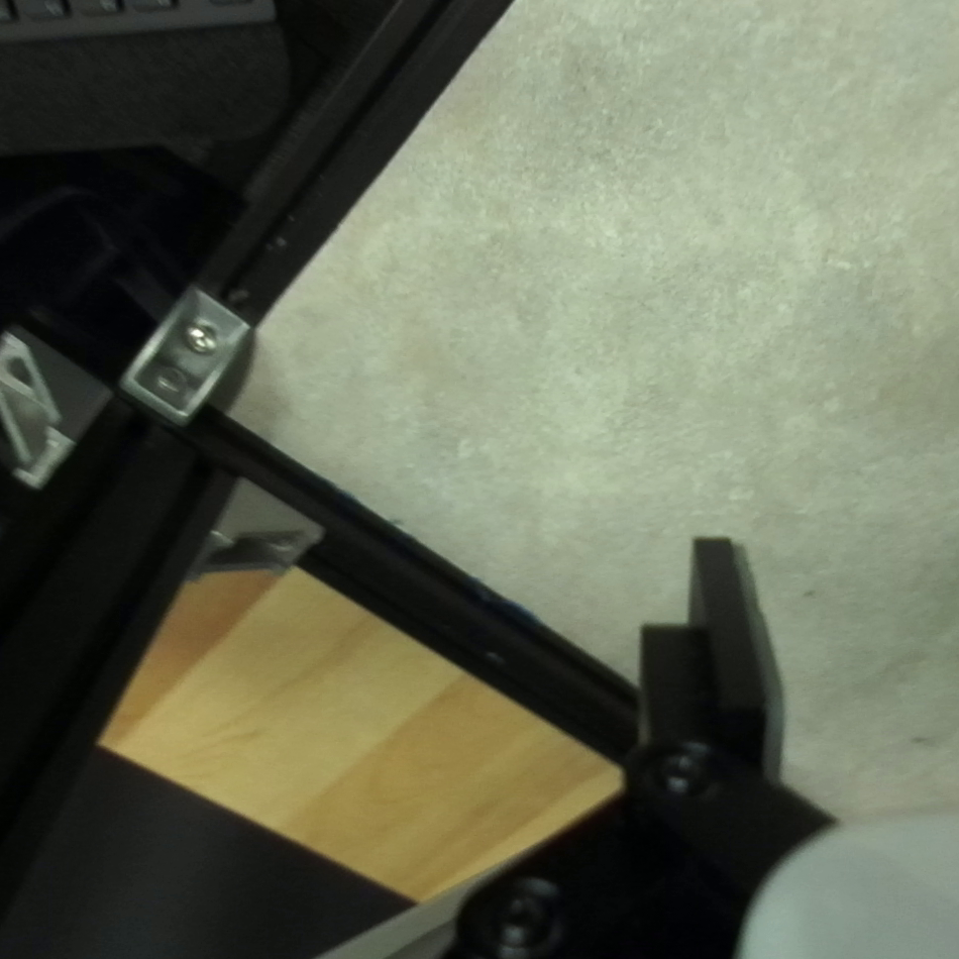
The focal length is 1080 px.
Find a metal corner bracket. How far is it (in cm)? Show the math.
Position in the image: (204, 338)
Endpoints: (151, 410), (228, 308)
Span in pixels = √((228 − 151)² + (410 − 308)²) = 128 px
Real span ≈ 3.5 cm
Depth = focal length × real span / span in pixels = 1080 × 3.5 / 128 = 29.5 cm
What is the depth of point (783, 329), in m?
0.303
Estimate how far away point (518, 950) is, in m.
0.093
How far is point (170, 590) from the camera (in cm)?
26.4
